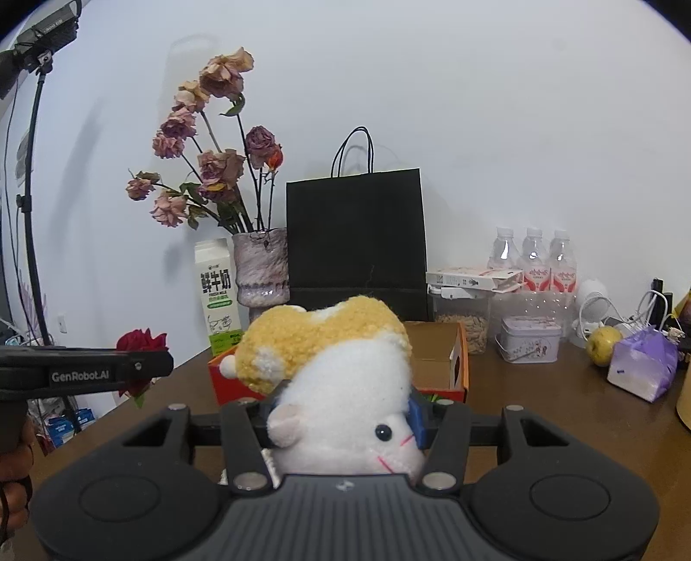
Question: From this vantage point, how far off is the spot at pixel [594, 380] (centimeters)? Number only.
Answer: 39

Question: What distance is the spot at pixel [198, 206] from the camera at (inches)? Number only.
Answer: 22

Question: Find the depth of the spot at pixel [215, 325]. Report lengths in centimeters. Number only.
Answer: 60

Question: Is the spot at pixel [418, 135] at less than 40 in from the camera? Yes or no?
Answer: Yes

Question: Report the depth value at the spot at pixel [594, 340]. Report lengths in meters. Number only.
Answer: 0.42

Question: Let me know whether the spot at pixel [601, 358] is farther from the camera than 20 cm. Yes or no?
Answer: Yes

